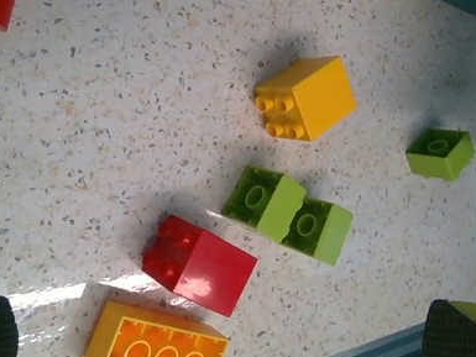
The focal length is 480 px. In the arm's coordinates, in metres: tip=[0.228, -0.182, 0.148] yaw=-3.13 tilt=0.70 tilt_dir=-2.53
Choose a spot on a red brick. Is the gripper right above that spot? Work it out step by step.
Red brick: pixel (202, 269)
Where the gripper would land: (38, 199)
Error right in the image: about 0.064 m
Error up in the image: about -0.035 m
Image right, in the arm's axes = (cos(yaw), sin(yaw)) = (cos(-3.13), sin(-3.13)) = (-1.000, -0.012)
Image up, in the arm's axes = (-sin(yaw), cos(yaw)) = (0.012, -1.000)
Move = error right * image right + error up * image up = 0.064 * (-1.000, -0.012) + (-0.035) * (0.012, -1.000) = (-0.064, 0.034) m
Target = tip + move = (0.228, -0.182) + (-0.064, 0.034) = (0.164, -0.148) m
Distance to move = sqrt((-0.064)^2 + 0.034^2) = 0.072 m
Lined up (within 0.02 m)? 0.072 >= 0.02, so no
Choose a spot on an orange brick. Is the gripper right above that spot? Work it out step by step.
Orange brick: pixel (156, 350)
Where the gripper would land: (38, 199)
Error right in the image: about 0.045 m
Error up in the image: about -0.073 m
Image right, in the arm's axes = (cos(yaw), sin(yaw)) = (cos(-3.13), sin(-3.13)) = (-1.000, -0.012)
Image up, in the arm's axes = (-sin(yaw), cos(yaw)) = (0.012, -1.000)
Move = error right * image right + error up * image up = 0.045 * (-1.000, -0.012) + (-0.073) * (0.012, -1.000) = (-0.046, 0.072) m
Target = tip + move = (0.228, -0.182) + (-0.046, 0.072) = (0.182, -0.110) m
Distance to move = sqrt((-0.046)^2 + 0.072^2) = 0.085 m
Lined up (within 0.02 m)? 0.085 >= 0.02, so no
